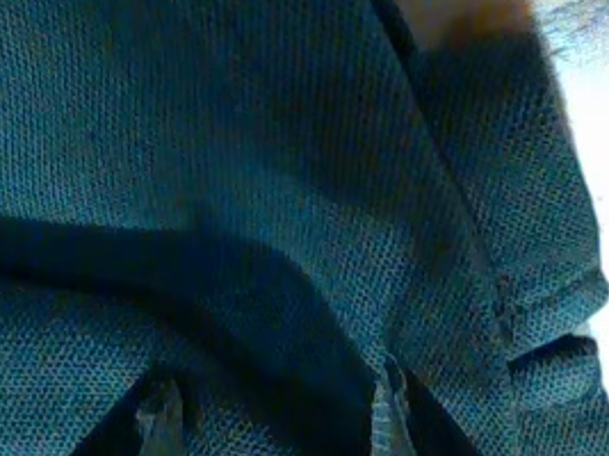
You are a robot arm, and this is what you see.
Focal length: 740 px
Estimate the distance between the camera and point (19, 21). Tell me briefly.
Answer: In camera coordinates, point (19, 21) has a depth of 89 mm.
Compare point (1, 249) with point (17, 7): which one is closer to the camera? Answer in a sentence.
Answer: Of the two, point (1, 249) and point (17, 7), the one nearest the camera is point (17, 7).
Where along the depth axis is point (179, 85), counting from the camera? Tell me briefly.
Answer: The range from the camera to point (179, 85) is 92 mm.
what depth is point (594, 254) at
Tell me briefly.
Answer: The depth at point (594, 254) is 105 mm.
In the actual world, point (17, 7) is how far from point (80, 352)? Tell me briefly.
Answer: Point (17, 7) and point (80, 352) are 50 mm apart.
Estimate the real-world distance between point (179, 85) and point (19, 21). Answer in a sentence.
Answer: Taking depth into account, point (179, 85) and point (19, 21) are 21 mm apart.
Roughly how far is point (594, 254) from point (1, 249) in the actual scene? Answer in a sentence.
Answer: A straight line from point (594, 254) to point (1, 249) would be 86 mm long.
